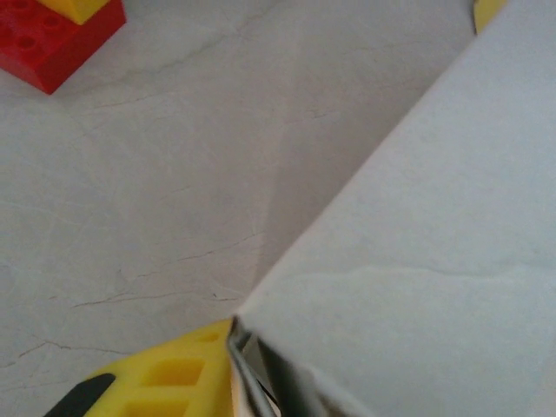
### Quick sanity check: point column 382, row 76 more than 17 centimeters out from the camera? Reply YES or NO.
YES

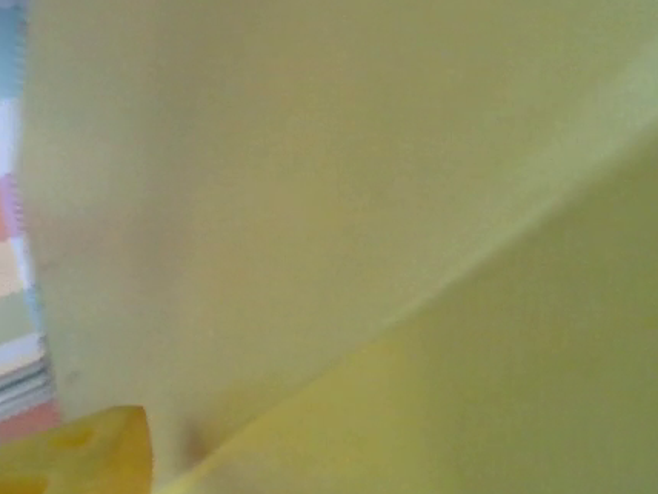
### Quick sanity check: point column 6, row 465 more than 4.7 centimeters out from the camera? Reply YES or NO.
YES

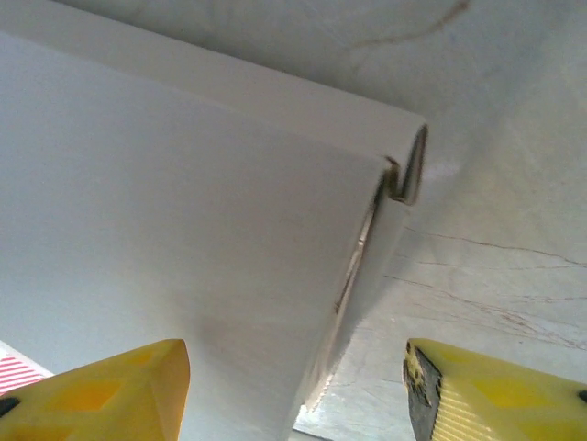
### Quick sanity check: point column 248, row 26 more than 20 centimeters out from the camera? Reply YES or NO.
NO

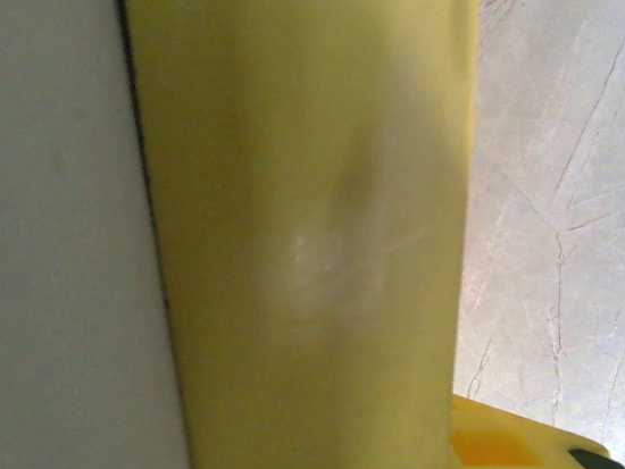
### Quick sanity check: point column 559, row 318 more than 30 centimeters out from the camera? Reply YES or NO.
NO

